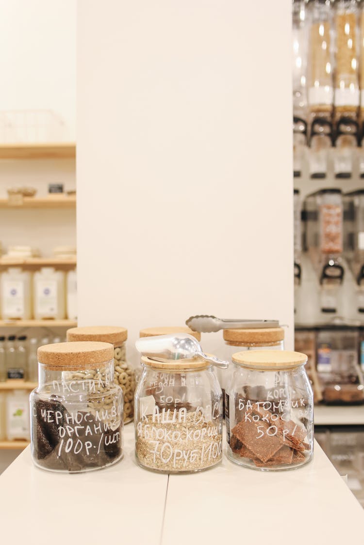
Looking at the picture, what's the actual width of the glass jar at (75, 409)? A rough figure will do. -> 14 cm
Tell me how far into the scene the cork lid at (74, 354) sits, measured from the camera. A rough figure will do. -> 109 cm
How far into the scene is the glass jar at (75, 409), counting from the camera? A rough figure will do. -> 108 cm
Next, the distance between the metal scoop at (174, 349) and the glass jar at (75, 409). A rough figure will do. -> 17 cm
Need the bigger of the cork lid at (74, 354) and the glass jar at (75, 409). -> the glass jar
